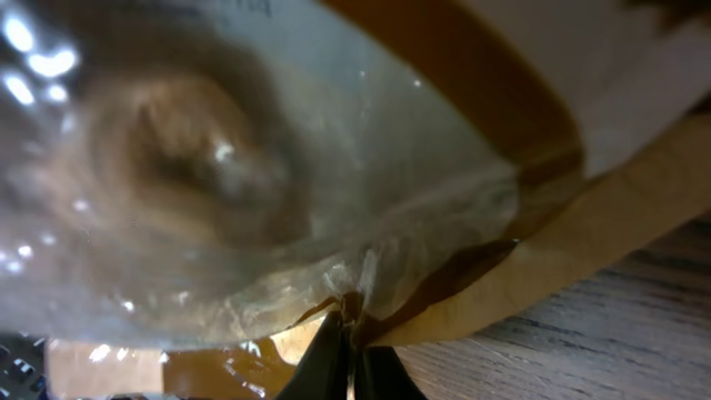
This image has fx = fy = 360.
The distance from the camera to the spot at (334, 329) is 3.2 in.
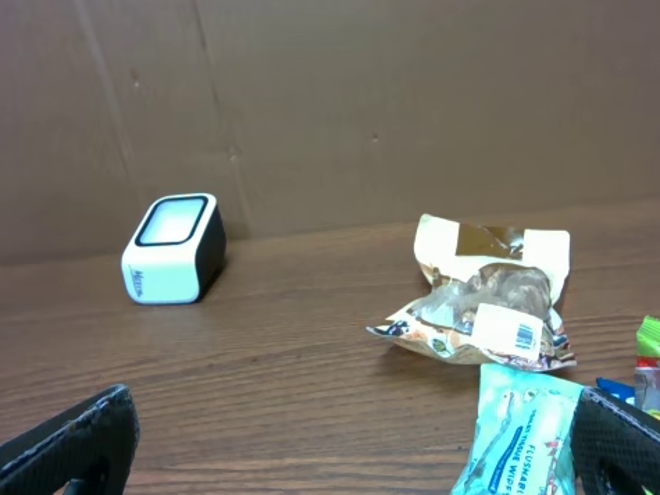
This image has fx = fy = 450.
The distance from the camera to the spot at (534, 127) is 22.6 in.
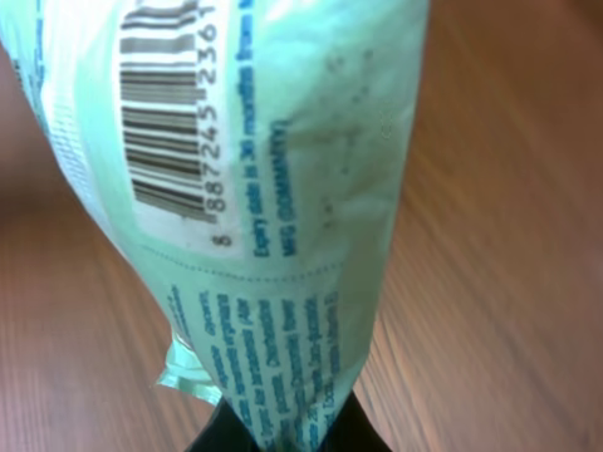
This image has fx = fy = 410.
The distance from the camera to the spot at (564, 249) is 14.3 in.
